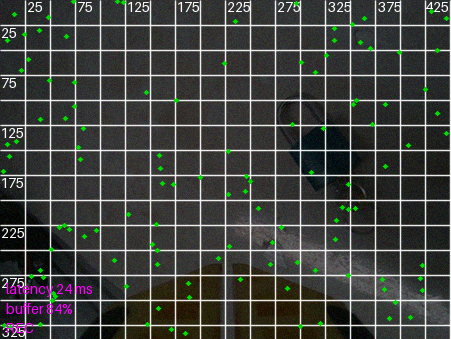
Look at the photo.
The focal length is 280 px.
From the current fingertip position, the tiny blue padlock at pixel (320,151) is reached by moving 43 mm right, 26 mm up and 49 mm forward.
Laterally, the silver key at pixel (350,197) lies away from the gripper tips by 57 mm right.
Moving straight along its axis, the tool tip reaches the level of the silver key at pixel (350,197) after 40 mm.
